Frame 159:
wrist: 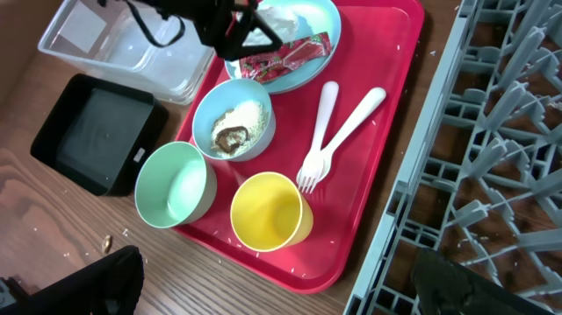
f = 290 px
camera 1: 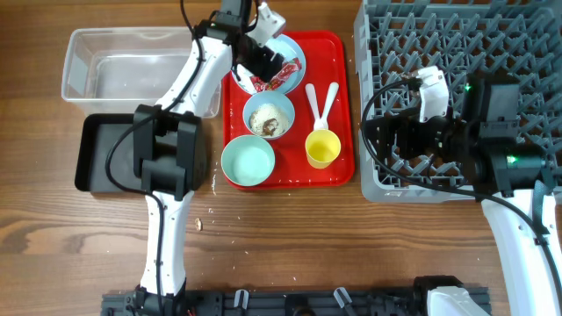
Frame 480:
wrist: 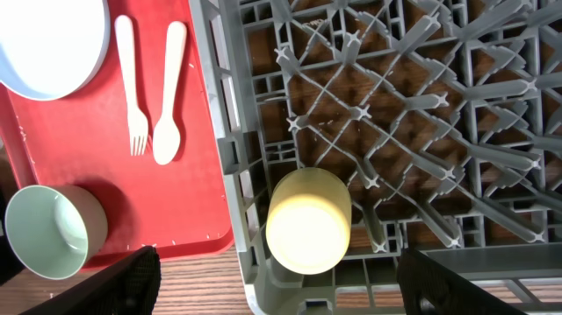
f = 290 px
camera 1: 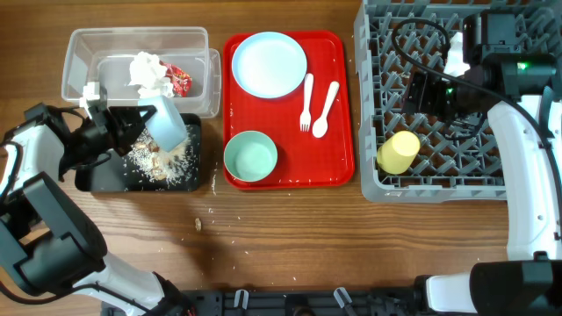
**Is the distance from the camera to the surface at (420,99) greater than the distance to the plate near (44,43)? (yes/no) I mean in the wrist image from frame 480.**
no

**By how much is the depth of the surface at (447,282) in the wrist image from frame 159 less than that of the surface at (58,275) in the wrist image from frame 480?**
288mm

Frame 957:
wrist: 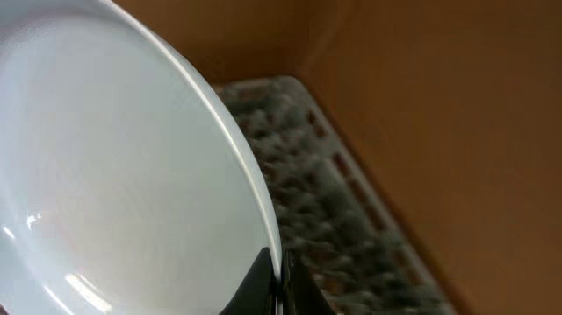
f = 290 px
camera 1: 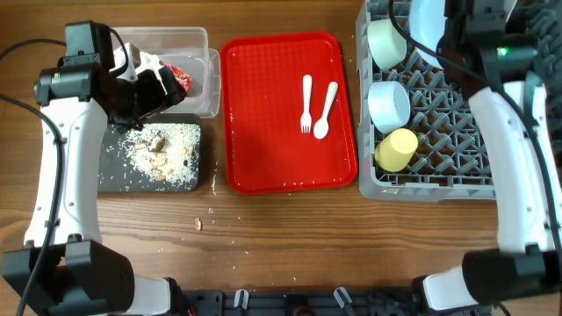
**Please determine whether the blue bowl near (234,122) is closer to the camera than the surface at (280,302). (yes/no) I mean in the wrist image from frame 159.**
no

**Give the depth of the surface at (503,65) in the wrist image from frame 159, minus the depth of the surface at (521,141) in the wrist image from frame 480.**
49mm

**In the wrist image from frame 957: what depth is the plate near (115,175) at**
123mm

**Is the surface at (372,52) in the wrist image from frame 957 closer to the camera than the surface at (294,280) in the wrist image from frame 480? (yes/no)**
no

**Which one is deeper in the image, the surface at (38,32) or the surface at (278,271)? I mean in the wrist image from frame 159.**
the surface at (38,32)

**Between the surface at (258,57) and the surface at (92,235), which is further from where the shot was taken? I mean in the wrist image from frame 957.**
the surface at (258,57)

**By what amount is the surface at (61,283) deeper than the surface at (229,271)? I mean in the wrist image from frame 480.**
56mm

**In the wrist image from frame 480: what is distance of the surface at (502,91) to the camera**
216mm

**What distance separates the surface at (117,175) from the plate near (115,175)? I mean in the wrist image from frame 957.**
2mm

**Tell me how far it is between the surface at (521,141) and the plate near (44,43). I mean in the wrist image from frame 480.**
531mm

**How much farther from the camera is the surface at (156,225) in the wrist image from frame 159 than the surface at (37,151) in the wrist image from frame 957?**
239mm

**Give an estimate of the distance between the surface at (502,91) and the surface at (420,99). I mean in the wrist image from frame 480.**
59mm

